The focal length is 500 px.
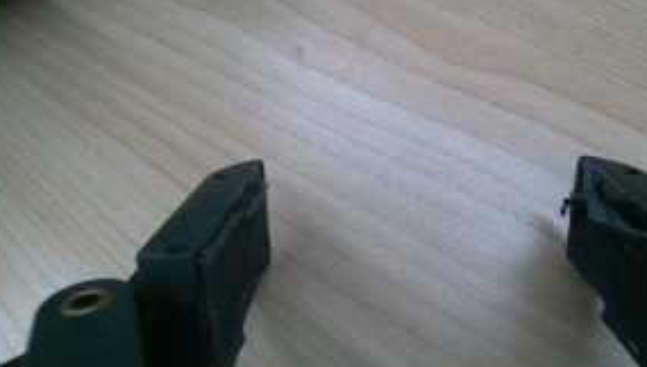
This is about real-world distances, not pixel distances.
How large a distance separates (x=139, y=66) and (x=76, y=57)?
19 mm

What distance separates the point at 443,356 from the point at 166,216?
6.8 centimetres

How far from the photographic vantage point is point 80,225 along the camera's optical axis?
0.391 ft

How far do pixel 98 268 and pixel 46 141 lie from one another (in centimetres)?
4.0

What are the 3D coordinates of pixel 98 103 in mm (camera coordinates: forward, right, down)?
(135, -58, -21)

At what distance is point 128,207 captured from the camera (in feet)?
0.393

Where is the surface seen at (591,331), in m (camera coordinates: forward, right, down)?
(0.094, 0.053, 0.030)

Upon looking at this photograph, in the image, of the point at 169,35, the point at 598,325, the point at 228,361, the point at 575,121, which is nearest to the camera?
the point at 228,361

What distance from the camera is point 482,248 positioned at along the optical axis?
105mm

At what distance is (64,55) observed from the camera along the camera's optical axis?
144 millimetres

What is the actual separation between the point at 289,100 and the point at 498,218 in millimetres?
60

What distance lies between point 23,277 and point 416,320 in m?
0.085

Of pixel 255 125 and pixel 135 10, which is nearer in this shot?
pixel 255 125

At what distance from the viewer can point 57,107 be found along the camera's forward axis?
0.445ft

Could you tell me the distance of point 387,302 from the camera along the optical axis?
0.102 meters

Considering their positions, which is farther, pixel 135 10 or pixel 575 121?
pixel 135 10

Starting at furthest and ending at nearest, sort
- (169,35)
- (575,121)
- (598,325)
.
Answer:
(169,35), (575,121), (598,325)

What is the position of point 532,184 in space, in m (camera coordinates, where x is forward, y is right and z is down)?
(0.110, 0.048, 0.000)

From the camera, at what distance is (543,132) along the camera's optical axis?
0.378 feet

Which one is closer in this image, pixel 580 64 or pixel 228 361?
pixel 228 361

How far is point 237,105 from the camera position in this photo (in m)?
0.129

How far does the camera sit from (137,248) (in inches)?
4.52

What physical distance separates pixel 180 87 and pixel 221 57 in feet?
0.045
